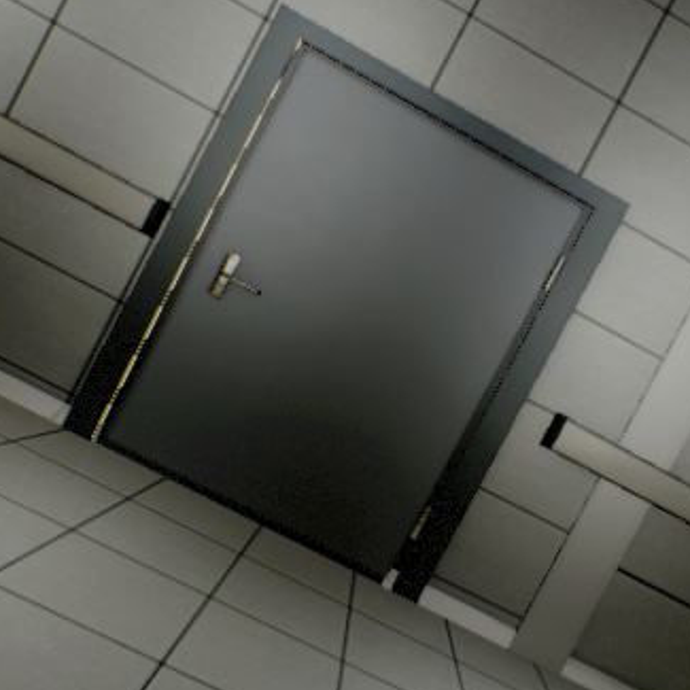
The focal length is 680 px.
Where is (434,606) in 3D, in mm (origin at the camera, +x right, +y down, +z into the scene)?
(449, 1291, 3213)

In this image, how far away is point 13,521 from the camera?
2.21m

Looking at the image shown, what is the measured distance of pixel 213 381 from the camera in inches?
130

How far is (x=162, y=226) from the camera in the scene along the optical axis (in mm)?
3355

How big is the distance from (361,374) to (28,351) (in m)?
1.54

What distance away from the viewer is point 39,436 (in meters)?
3.06

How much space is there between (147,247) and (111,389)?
0.68 m

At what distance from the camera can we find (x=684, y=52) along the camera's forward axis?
3.22m

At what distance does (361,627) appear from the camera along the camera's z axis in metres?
2.63

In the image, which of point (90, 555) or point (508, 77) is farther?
point (508, 77)

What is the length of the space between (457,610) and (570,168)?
2220mm

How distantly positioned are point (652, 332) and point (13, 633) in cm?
286

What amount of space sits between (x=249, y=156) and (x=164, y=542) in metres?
1.78

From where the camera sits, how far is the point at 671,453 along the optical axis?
315 cm

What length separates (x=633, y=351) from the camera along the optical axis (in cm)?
320

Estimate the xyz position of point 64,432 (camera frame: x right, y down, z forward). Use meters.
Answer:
(-1.25, 0.42, 3.27)

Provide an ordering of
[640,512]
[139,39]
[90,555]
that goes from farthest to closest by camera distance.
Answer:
[139,39] > [640,512] > [90,555]

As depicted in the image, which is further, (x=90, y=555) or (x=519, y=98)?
(x=519, y=98)

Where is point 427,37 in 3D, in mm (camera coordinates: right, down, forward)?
(414, -1430, 3296)

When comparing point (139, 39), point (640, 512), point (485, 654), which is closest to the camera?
point (485, 654)

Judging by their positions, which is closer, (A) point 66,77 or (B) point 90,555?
(B) point 90,555

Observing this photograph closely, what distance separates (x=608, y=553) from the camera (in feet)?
10.4

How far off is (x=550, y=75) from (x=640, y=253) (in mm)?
951
